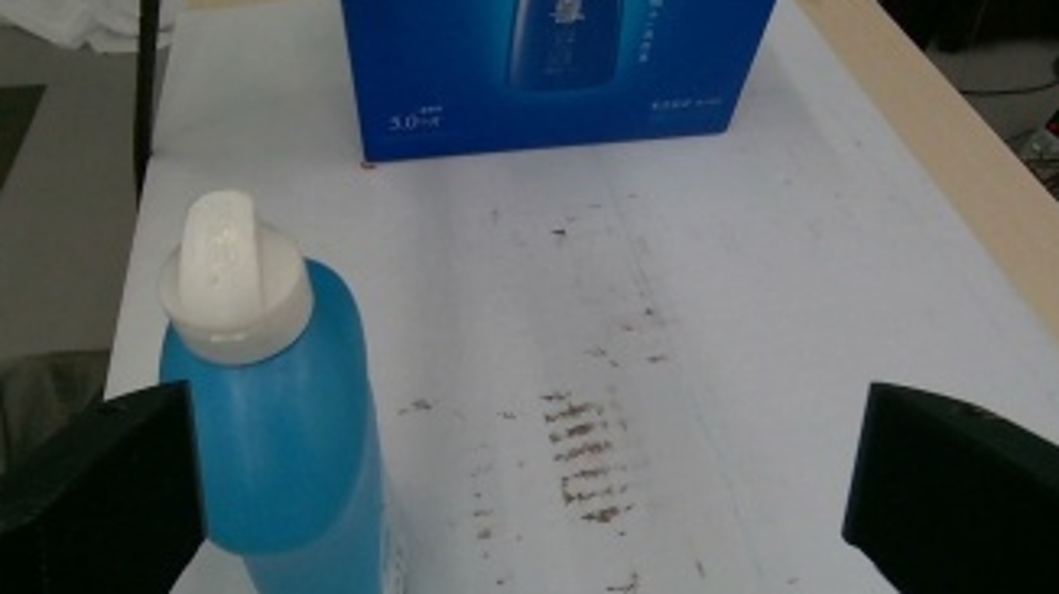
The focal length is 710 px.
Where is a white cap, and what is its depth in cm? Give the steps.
Location: (235, 280)
Opposite edges: (184, 235), (288, 347)
Size in the image = √((288 − 184)² + (347 − 235)²) = 153 px
True size ≈ 3.4 cm
Depth = focal length × true size / size in the image = 710 × 3.4 / 153 = 15.8 cm
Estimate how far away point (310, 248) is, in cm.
42.3
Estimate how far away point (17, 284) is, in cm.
129.4
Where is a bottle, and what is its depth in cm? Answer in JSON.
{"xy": [264, 345], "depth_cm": 16.2}
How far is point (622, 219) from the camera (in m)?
0.433
